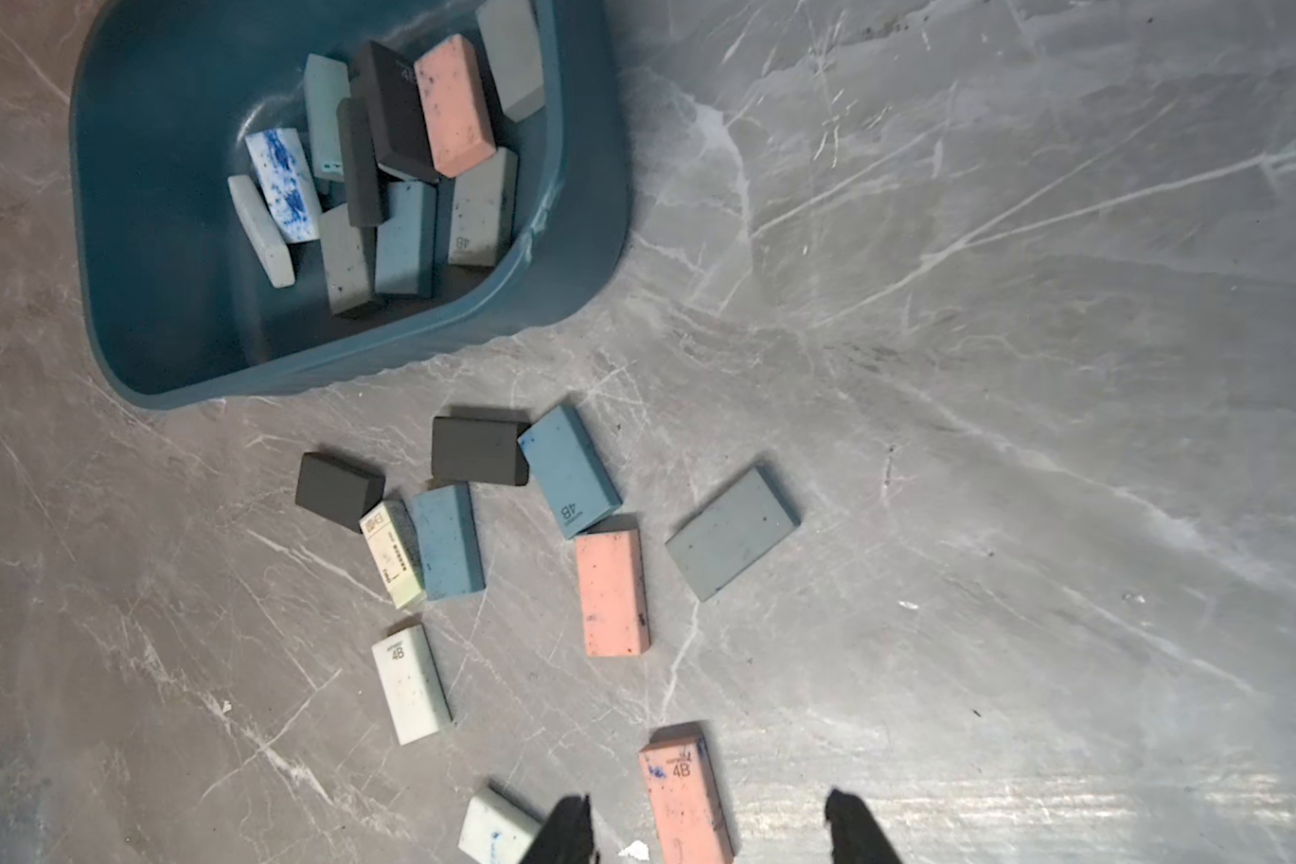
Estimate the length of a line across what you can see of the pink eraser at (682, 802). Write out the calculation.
True span ≈ 2.7 cm
Edge pixels: (651, 810), (719, 794)
Apparent span = √((719 − 651)² + (810 − 794)²) = 70 px
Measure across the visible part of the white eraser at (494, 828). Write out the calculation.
True span ≈ 2.8 cm
Edge pixels: (474, 858), (513, 802)
Apparent span = √((513 − 474)² + (858 − 802)²) = 68 px
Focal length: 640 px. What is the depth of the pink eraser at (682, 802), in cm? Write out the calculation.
Depth = focal length × true span / apparent span = 640 × 2.7 / 70 = 24.7 cm
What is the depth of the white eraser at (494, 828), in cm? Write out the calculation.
Depth = focal length × true span / apparent span = 640 × 2.8 / 68 = 26.4 cm
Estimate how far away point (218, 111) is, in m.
0.310
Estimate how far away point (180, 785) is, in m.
0.358
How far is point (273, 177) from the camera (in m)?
0.289
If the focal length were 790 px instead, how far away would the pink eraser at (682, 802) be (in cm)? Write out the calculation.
Depth = focal length × true span / apparent span = 790 × 2.7 / 70 = 30.5 cm
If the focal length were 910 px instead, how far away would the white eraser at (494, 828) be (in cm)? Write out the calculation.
Depth = focal length × true span / apparent span = 910 × 2.8 / 68 = 37.5 cm
